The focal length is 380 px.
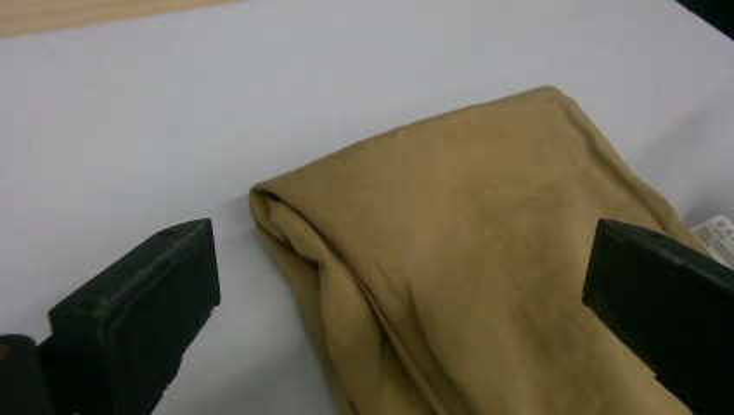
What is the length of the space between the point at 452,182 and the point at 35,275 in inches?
6.20

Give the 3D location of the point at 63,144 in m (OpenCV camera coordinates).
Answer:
(-0.123, -0.026, 0.151)

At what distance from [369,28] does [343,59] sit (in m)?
0.038

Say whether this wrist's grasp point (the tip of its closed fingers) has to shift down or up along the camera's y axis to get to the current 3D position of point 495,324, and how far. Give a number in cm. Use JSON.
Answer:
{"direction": "down", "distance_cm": 3.3}

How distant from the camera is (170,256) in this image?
7.1 centimetres

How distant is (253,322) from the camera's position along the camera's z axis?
0.133 meters

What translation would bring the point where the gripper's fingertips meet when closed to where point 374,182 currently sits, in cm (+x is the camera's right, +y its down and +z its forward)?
(-0.7, -1.7, 3.1)

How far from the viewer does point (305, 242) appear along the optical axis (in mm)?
126

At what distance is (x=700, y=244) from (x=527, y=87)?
130 millimetres

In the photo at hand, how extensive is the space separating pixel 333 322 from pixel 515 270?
0.072 metres

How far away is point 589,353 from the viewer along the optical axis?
12.2 cm

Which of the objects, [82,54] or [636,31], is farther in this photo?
[636,31]

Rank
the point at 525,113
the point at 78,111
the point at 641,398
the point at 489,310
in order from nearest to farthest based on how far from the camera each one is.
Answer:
the point at 641,398 → the point at 489,310 → the point at 78,111 → the point at 525,113

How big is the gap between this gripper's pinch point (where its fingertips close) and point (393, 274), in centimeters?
1.8

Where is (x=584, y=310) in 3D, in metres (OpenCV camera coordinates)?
(0.077, 0.036, 0.132)

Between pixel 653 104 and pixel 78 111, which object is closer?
pixel 78 111

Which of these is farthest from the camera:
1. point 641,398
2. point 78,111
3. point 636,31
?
point 636,31

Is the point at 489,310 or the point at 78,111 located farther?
the point at 78,111

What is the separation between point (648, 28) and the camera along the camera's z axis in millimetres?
329

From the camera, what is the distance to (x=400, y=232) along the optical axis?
136 mm

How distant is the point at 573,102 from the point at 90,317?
9.07 inches

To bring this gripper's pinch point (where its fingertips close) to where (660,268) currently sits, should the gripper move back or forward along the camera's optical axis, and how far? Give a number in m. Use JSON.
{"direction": "back", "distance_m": 0.043}

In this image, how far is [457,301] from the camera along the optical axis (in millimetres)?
131

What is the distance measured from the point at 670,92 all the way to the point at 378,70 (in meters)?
0.231

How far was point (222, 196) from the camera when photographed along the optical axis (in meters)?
0.155

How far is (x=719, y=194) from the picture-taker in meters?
0.231

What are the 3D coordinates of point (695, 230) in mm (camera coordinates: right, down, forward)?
(151, 11, 172)
